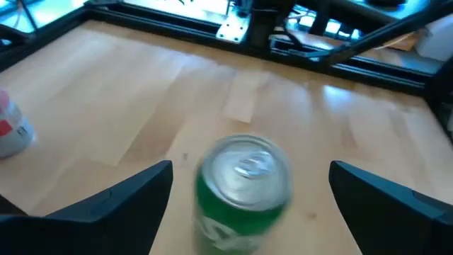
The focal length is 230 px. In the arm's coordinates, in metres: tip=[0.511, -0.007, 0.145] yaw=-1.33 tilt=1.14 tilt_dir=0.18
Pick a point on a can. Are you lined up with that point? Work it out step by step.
Can: pixel (243, 188)
Spot straight below the gripper: (237, 204)
Error right in the image ≈ 0.004 m
Error up in the image ≈ 0.009 m
Image right, in the arm's axes = (cos(yaw), sin(yaw)) = (cos(-1.33), sin(-1.33)) = (0.238, -0.971)
Image up, in the arm's axes = (-sin(yaw), cos(yaw)) = (0.971, 0.238)
Move = error right × image right + error up × image up = 0.004 × (0.238, -0.971) + 0.009 × (0.971, 0.238) = (0.010, -0.002) m
Goal = tip + move = (0.511, -0.007) + (0.010, -0.002) = (0.521, -0.009) m
Length of the move = √(0.010² + (-0.002)²) = 0.010 m
Lined up (within 0.02 m)? 0.010 < 0.02, so yes
